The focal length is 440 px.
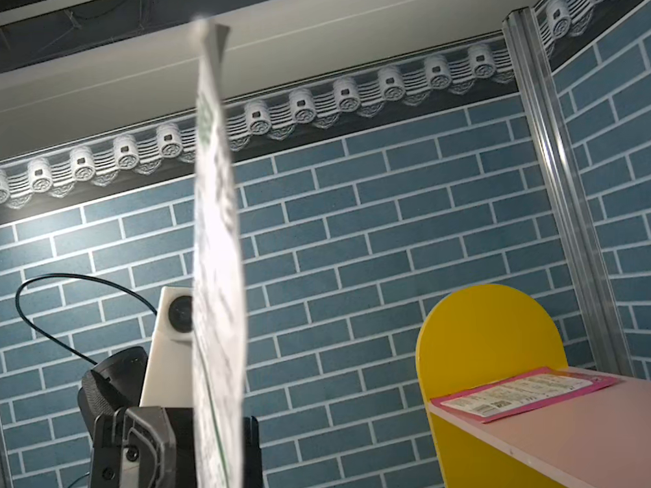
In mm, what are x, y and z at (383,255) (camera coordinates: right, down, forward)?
(88, 21, 771)

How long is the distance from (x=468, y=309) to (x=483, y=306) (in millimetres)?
21

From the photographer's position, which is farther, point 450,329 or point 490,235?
point 490,235

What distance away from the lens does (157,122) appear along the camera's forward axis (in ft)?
2.341

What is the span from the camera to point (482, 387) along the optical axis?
637 millimetres

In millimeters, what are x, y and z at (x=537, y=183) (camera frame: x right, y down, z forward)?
(340, -90, 844)

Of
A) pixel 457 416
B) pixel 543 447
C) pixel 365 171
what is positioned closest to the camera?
pixel 543 447

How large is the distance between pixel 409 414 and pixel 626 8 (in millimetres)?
602

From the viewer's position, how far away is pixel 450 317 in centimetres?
66.3

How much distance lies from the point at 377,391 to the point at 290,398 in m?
0.142

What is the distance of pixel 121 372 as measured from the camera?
336 mm

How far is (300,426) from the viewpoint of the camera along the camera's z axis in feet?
2.325

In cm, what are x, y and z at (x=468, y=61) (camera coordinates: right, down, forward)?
(23.0, -28.5, 84.7)

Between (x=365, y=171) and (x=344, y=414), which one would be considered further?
(x=365, y=171)

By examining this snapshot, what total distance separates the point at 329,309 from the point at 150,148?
391 mm

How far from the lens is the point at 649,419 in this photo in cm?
46.6

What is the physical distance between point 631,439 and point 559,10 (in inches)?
24.46

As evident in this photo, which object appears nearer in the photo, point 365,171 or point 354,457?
point 354,457

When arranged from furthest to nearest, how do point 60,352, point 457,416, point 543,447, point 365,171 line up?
point 365,171
point 60,352
point 457,416
point 543,447

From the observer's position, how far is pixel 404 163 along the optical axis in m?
0.799

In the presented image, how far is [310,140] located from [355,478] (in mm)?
525

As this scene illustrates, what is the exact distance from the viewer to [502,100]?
85.0 centimetres

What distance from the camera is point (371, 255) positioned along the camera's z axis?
2.517 ft
